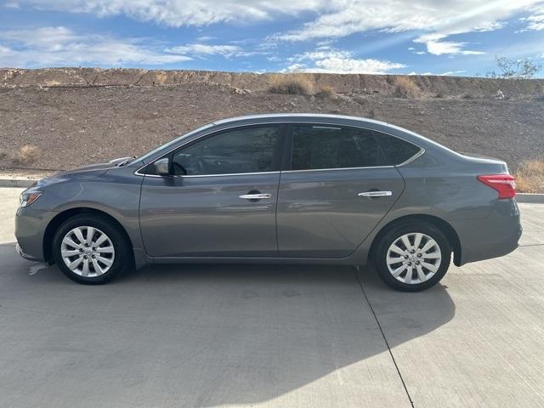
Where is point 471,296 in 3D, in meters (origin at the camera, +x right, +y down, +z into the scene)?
(1.97, 0.91, 4.63)

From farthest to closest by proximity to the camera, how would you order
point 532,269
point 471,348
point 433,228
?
point 532,269 → point 433,228 → point 471,348

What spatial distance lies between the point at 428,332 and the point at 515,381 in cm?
80

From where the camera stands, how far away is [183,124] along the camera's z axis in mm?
15930

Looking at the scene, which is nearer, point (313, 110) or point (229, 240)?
point (229, 240)

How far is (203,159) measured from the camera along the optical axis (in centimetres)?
471

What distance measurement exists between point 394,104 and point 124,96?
10.7 m

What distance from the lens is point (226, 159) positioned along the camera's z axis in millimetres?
4699

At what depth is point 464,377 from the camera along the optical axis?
3.19 m

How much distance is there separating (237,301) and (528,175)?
10.0m

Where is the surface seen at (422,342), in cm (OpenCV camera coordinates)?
(119, 109, 368)

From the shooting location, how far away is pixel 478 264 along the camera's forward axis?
5605 mm

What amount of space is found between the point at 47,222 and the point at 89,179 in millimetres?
609

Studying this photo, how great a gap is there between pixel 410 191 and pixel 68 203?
133 inches

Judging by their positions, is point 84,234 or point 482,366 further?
point 84,234

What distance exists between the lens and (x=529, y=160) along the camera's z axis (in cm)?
1363

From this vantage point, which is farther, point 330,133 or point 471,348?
point 330,133

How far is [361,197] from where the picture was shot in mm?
4512

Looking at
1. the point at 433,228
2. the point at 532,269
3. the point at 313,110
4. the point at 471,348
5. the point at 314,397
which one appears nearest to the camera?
the point at 314,397

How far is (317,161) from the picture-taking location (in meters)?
4.64

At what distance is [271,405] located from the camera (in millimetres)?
2885

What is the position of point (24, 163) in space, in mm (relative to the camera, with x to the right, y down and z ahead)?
(-7040, -1147, 13305)

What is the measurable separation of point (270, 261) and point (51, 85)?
20.3m
